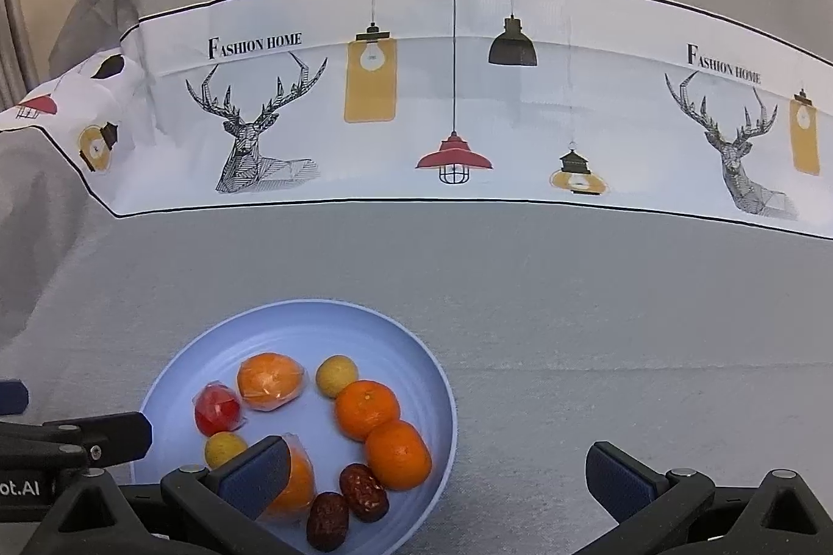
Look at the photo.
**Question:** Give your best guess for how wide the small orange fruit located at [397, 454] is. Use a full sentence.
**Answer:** To fit around the small orange fruit located at [397, 454], the fingers should spread 3.1 cm.

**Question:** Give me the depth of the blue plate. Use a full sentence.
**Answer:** Seen from the camera, the blue plate lies at a depth of 31.1 cm.

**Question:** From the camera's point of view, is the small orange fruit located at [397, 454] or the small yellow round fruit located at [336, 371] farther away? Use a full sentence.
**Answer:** Out of the small yellow round fruit located at [336, 371] and the small orange fruit located at [397, 454], the one further from the camera is the small yellow round fruit.

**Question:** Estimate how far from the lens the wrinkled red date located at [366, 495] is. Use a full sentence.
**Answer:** The camera depth at the wrinkled red date located at [366, 495] is 22.5 cm.

